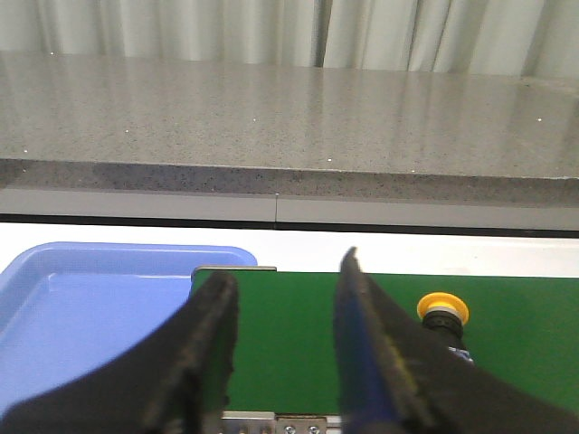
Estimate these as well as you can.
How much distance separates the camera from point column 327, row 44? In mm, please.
1056 mm from the camera.
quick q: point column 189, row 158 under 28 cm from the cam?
no
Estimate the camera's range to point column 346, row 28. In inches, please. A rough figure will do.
It's about 41 in away.
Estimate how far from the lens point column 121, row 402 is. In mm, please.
60 mm from the camera.
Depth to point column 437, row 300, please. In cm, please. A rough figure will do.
37 cm or so.
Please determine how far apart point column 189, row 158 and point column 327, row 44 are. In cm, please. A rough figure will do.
I'd say 60 cm.
